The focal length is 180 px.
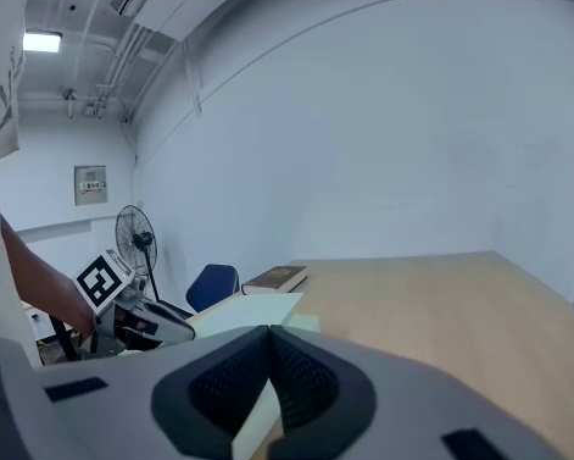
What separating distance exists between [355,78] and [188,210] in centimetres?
163.5

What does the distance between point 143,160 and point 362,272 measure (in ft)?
9.51

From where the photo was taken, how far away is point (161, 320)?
8.57 inches

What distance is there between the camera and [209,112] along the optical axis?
51.25 inches

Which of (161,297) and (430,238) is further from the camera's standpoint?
(161,297)

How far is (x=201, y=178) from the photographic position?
1.44m

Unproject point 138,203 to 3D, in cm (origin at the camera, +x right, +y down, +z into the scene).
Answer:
(-217.8, -41.2, 223.1)

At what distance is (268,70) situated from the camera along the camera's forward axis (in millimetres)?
992

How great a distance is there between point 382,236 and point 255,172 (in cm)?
83.0

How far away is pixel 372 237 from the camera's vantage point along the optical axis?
85.5 cm

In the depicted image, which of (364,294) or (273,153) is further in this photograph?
(273,153)

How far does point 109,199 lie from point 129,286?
112.55 inches

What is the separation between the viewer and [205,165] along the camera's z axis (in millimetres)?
1392

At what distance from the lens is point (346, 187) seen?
88.7cm

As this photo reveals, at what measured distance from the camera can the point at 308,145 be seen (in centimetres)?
95.3

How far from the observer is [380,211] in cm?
82.0

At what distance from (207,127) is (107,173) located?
6.444 feet

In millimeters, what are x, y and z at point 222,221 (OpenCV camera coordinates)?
(-498, -68, 1374)

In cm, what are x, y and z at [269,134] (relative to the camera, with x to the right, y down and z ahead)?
(-9.9, -58.5, 106.3)

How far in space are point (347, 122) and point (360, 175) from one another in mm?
273

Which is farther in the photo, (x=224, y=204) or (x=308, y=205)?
(x=224, y=204)

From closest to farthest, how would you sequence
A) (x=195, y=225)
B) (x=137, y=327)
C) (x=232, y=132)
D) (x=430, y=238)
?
(x=137, y=327) < (x=430, y=238) < (x=232, y=132) < (x=195, y=225)

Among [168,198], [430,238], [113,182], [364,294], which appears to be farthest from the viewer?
[113,182]
